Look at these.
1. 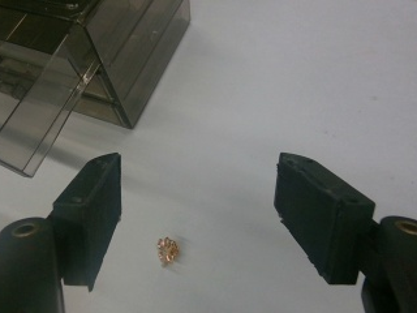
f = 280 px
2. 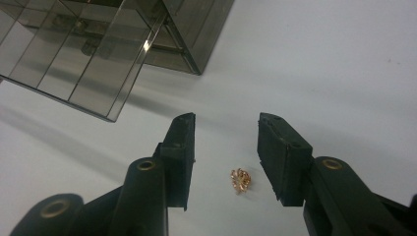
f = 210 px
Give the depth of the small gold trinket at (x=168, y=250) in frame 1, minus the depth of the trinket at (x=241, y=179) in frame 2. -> 1.2 inches
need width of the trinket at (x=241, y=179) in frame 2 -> 0.5 inches
